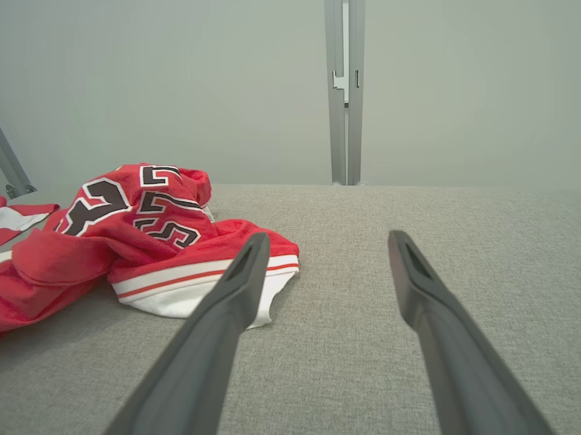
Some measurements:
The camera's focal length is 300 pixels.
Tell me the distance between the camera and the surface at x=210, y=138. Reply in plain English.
Somewhere near 0.781 metres.
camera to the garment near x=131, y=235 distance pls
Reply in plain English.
Estimated at 0.248 metres.
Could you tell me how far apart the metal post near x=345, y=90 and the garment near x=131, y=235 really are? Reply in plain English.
About 0.566 metres.
